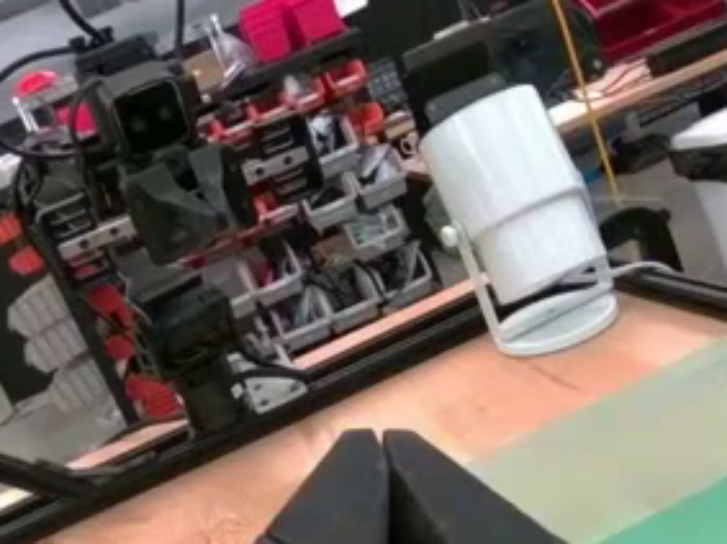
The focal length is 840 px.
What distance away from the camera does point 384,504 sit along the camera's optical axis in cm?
8.3

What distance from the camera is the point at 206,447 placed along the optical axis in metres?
0.725

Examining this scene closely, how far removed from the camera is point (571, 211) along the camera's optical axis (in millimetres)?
658

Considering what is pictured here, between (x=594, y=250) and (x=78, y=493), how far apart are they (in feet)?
1.578

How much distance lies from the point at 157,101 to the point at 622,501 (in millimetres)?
356

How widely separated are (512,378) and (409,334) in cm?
16.8

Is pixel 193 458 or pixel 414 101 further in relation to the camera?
pixel 414 101

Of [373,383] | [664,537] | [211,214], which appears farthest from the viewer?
[373,383]

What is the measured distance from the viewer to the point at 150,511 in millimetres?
670

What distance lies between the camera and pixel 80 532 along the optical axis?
0.683 metres

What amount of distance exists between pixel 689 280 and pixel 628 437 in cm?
28.7

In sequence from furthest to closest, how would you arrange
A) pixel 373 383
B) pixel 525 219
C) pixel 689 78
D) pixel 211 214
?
pixel 689 78, pixel 373 383, pixel 525 219, pixel 211 214

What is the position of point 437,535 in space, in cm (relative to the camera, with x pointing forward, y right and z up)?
(7.5, 0.7, -2.4)

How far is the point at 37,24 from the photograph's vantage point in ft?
15.752

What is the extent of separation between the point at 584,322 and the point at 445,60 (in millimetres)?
1866

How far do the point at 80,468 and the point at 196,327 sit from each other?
18.9 cm

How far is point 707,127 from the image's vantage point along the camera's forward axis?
7.671 feet

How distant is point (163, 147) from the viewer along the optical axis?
536 mm

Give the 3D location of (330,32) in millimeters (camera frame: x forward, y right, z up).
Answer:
(2388, -99, 669)

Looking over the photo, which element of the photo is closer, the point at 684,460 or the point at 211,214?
the point at 684,460

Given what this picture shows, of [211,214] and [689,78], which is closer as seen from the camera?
[211,214]

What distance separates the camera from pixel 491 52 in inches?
99.79

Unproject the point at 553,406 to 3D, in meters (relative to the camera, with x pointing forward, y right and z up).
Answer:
(0.575, 0.128, -0.093)
